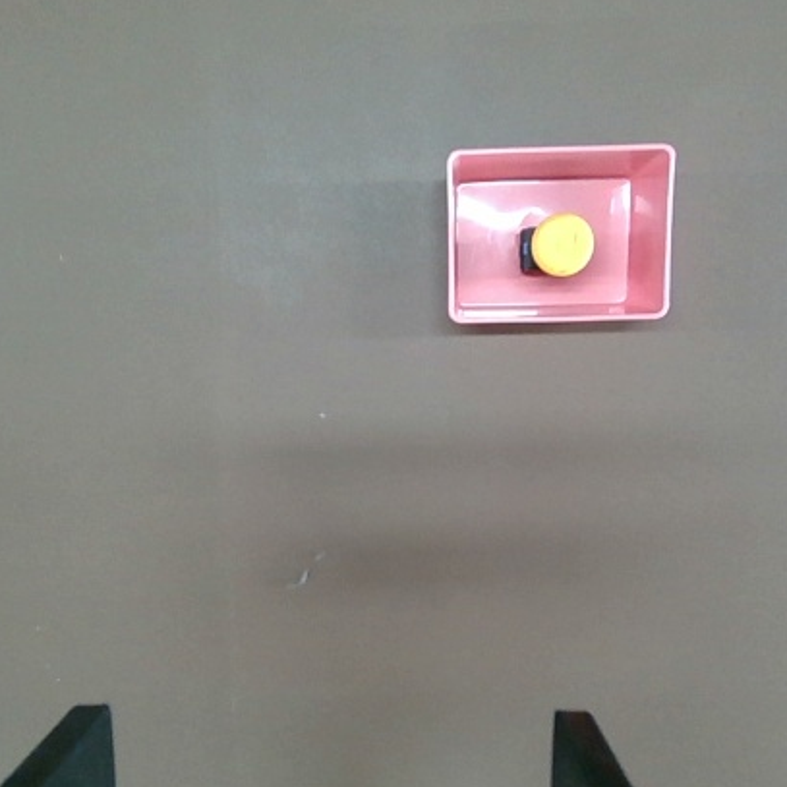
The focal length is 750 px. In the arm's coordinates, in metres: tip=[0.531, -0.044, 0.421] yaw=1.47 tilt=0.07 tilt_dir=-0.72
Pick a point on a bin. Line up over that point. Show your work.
Bin: at (557, 314)
Spot straight below the gripper: (394, 437)
Error right in the picture ~ 0.116 m
Error up in the picture ~ 0.093 m
Picture right, in the arm's axes = (cos(yaw), sin(yaw)) = (cos(1.47), sin(1.47)) = (0.101, 0.995)
Picture up, in the arm's axes = (-sin(yaw), cos(yaw)) = (-0.995, 0.101)
Move = error right * picture right + error up * picture up = 0.116 * (0.101, 0.995) + 0.093 * (-0.995, 0.101) = (-0.081, 0.125) m
New position = tip + move = (0.531, -0.044) + (-0.081, 0.125) = (0.450, 0.081) m
Distance to move = sqrt((-0.081)**2 + 0.125**2) = 0.149 m
Already lined up (within 0.02 m)? 0.149 >= 0.02, so no
